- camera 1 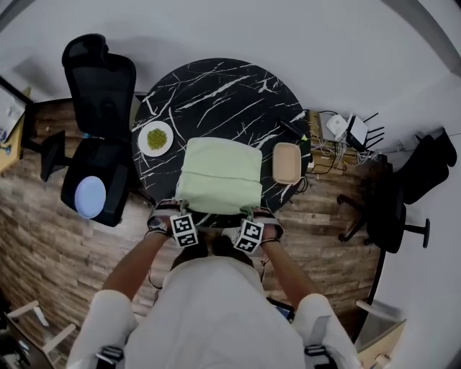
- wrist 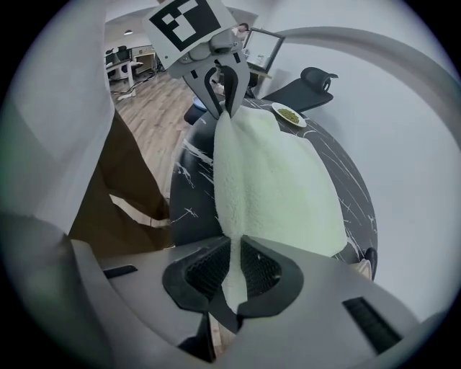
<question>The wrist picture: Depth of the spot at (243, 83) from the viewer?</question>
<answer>13.8 centimeters</answer>
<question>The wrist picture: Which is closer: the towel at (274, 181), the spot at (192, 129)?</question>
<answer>the towel at (274, 181)</answer>
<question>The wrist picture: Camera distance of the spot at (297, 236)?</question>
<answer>13.3 centimeters</answer>
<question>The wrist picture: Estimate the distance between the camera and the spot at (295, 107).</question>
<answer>51.1 centimeters</answer>
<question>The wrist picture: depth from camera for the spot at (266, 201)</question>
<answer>13.9 centimeters</answer>
